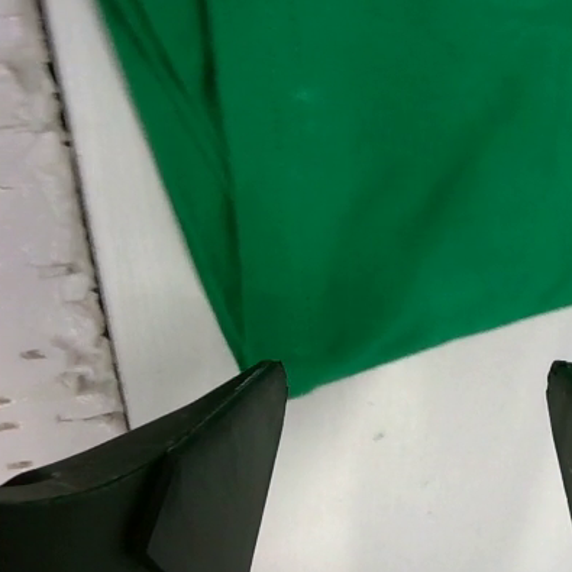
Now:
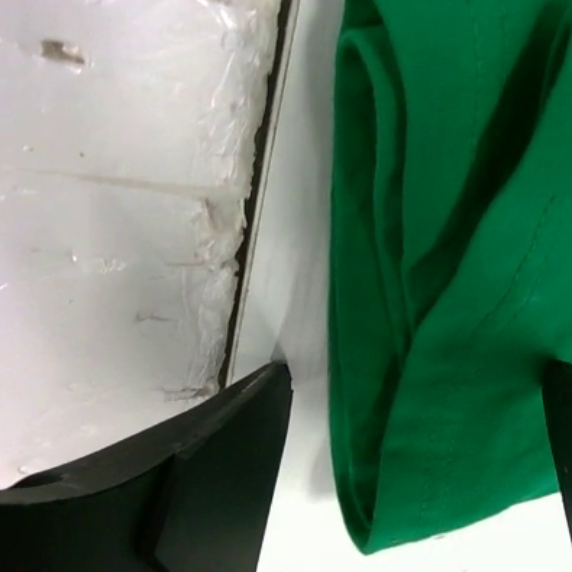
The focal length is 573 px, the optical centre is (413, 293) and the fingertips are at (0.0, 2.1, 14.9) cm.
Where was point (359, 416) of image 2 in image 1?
[223, 275]
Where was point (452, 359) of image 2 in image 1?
[270, 187]
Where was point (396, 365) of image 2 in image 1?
[230, 204]
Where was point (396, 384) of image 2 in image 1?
[235, 220]
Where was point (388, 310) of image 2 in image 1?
[203, 149]
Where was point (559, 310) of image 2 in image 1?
[342, 108]
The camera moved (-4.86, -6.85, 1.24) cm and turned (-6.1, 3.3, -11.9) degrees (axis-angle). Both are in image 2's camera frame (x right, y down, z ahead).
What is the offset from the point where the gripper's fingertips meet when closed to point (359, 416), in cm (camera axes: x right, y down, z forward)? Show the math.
Match in image 1: (223, 275)
Lens distortion: small
With the camera's turn undone = (223, 275) rotated by (6.1, -3.3, 11.9) degrees = (198, 169)
Parallax in y = 169 - 416 = -247 px
Pixels from centre = 169 - 293 = -124 px
Depth = (focal length × move down - pixels from centre × move ahead) / parallax = (573 × (-6.85) - (-124) × 1.24) / (-247) = (-3925.05 - (-153.76)) / (-247) = -3771.29 / (-247) = 15.3 cm
Right of the camera = (x - centre x) × depth / focal length = (359 - 413) × 15.3 / 573 = -1.4 cm
Down from the camera = (y - centre y) × depth / focal length = (416 - 293) × 15.3 / 573 = 3.3 cm
From the fingertips = (right, down, depth) - fingertips = (-1.4, 3.3, 15.3) - (0.0, 2.1, 14.9) = (-1.4, 1.2, 0.4) cm
Between the fingers? maybe
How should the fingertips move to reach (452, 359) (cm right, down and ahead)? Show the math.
Match in image 1: (270, 187)
Lens distortion: small
With the camera's turn undone = (270, 187) rotated by (6.1, -3.3, 11.9) degrees = (263, 88)
Parallax in y = 88 - 359 = -271 px
Pixels from centre = 88 - 293 = -205 px
Depth = (focal length × move down - pixels from centre × move ahead) / parallax = (573 × (-6.85) - (-205) × 1.24) / (-271) = (-3925.05 - (-254.2)) / (-271) = -3670.85 / (-271) = 13.5 cm
Right of the camera = (x - centre x) × depth / focal length = (452 - 413) × 13.5 / 573 = 0.9 cm
Down from the camera = (y - centre y) × depth / focal length = (359 - 293) × 13.5 / 573 = 1.6 cm
From the fingertips = (right, down, depth) - fingertips = (0.9, 1.6, 13.5) - (0.0, 2.1, 14.9) = (0.9, -0.5, -1.4) cm
Between the fingers? maybe
